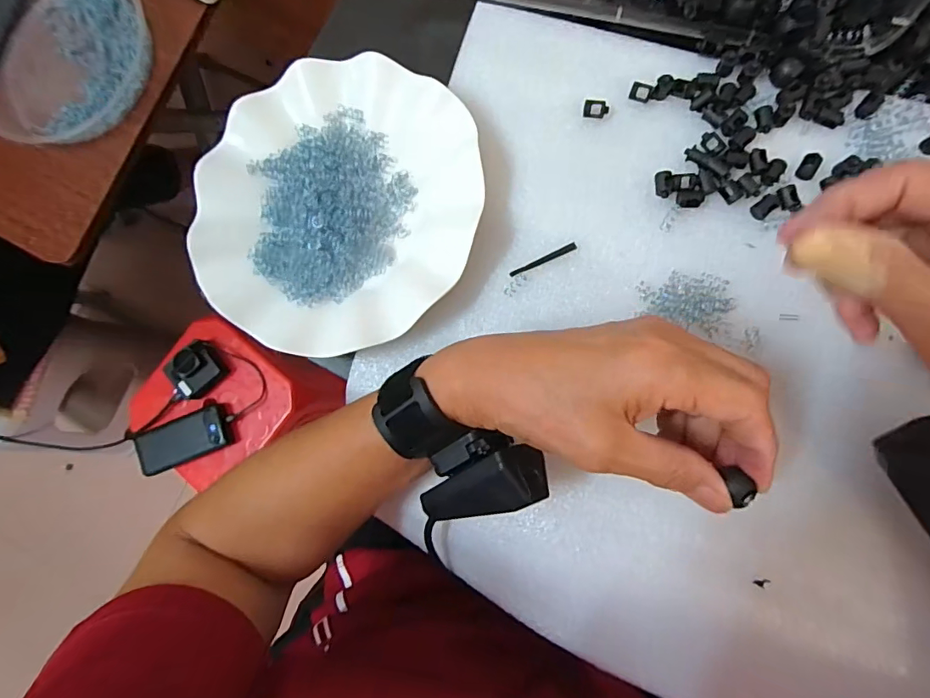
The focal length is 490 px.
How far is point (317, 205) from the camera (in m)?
0.288
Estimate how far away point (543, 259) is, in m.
0.294
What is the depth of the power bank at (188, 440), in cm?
79.2
